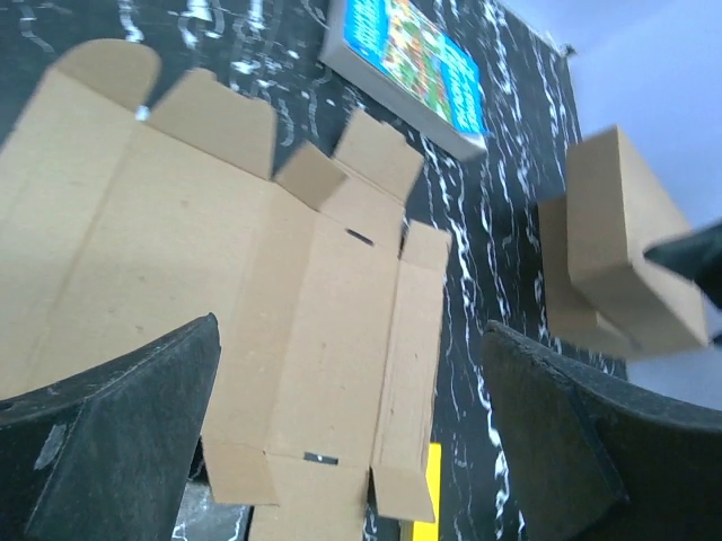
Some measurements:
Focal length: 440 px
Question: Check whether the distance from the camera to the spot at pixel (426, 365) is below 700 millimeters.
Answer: Yep.

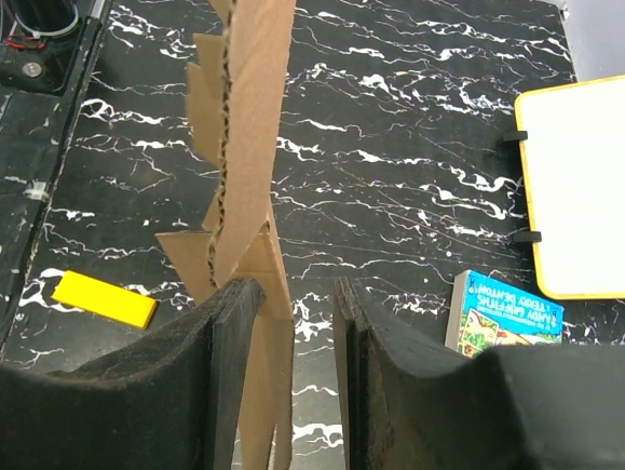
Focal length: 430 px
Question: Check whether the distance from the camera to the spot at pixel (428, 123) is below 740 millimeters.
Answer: Yep.

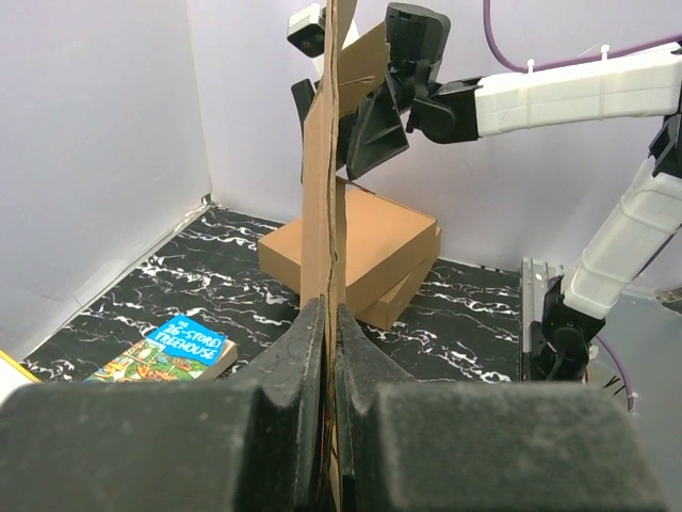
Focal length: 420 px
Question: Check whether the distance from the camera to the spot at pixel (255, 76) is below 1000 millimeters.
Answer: Yep.

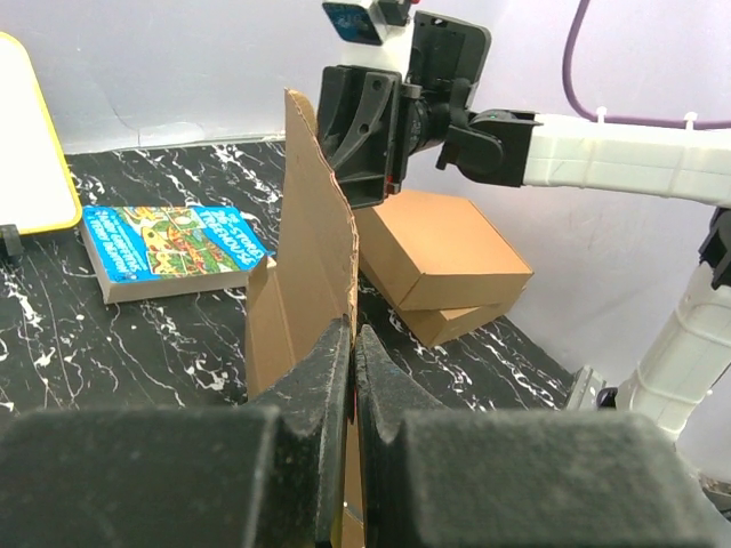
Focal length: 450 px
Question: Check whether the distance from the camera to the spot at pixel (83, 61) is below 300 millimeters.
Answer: Nope.

